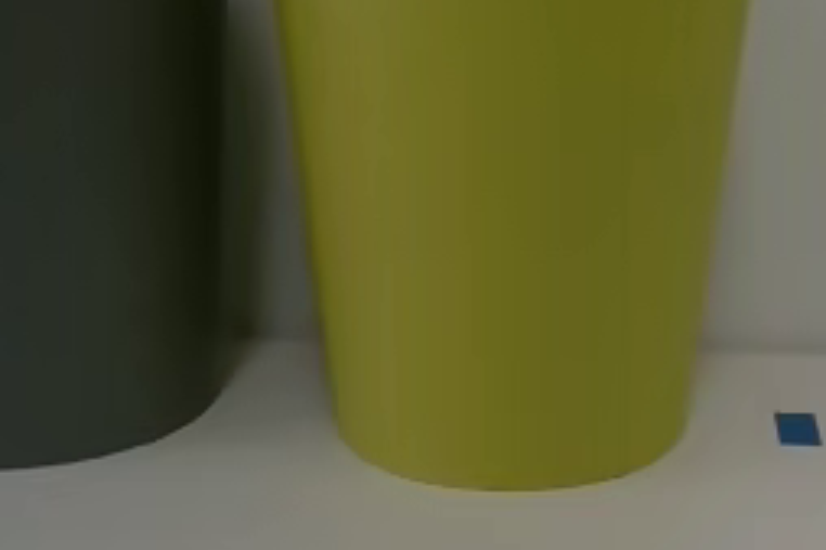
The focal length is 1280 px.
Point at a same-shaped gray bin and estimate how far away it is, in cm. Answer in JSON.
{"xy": [21, 148], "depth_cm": 47.0}
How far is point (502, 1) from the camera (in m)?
0.427
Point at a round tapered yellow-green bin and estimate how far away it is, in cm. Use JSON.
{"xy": [508, 170], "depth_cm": 45.6}
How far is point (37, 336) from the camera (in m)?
0.501
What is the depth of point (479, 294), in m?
0.478
